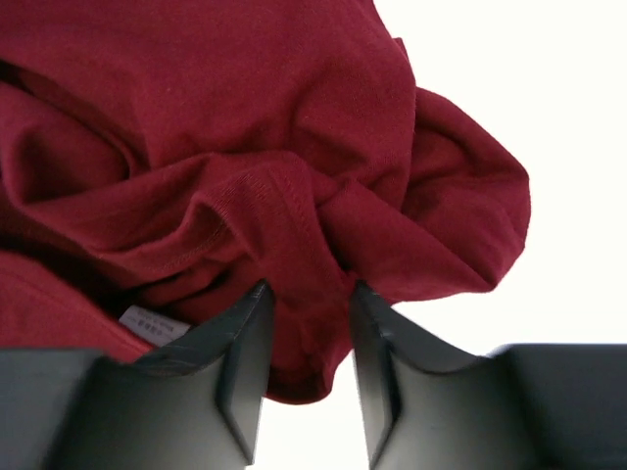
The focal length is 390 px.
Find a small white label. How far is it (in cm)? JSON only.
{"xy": [153, 327], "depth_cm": 16.1}
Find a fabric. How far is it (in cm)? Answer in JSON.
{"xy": [199, 149], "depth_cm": 14.4}
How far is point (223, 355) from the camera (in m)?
0.08
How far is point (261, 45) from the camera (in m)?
0.14
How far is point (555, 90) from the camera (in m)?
0.18
